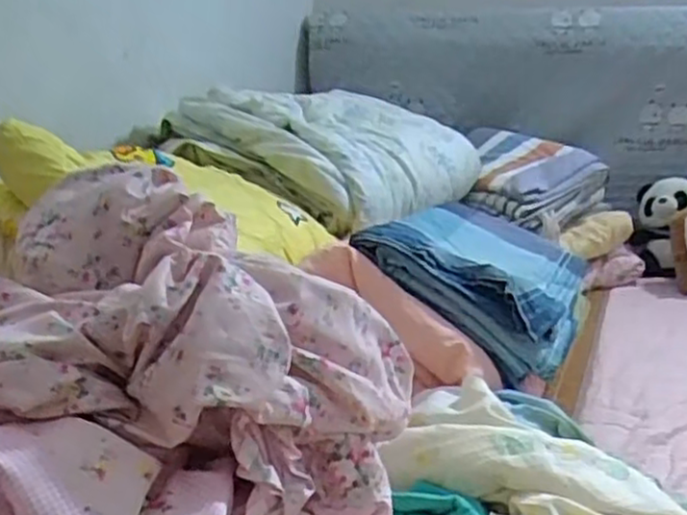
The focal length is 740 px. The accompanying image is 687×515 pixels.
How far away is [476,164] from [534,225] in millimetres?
174

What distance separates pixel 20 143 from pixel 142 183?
0.963 feet

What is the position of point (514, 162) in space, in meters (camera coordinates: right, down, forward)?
(0.371, -0.206, 1.605)

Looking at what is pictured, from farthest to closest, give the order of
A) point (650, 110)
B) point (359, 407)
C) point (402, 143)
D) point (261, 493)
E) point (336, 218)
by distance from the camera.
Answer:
point (650, 110) > point (402, 143) > point (336, 218) > point (359, 407) > point (261, 493)

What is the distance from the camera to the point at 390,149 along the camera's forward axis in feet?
4.245

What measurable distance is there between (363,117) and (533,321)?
649 millimetres

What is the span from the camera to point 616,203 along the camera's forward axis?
1745 mm

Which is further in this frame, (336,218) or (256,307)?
(336,218)

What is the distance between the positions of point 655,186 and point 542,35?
45.1cm

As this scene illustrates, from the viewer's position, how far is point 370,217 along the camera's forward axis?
1.154 m

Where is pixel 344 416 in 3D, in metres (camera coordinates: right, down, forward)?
(0.001, 0.116, 0.537)

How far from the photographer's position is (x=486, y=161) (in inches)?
62.90

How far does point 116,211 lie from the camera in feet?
1.857

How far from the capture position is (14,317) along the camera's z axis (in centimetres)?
48.8

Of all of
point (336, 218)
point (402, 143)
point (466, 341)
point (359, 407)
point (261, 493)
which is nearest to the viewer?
point (261, 493)

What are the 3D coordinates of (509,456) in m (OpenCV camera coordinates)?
(0.154, 0.185, 0.685)

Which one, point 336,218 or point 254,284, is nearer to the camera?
point 254,284

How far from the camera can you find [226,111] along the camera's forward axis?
4.083 ft

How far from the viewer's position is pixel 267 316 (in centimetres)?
49.6

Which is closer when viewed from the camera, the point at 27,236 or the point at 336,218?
the point at 27,236

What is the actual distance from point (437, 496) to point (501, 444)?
0.262 feet

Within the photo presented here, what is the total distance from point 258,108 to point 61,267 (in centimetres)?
75.3

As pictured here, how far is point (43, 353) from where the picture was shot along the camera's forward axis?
1.517 feet
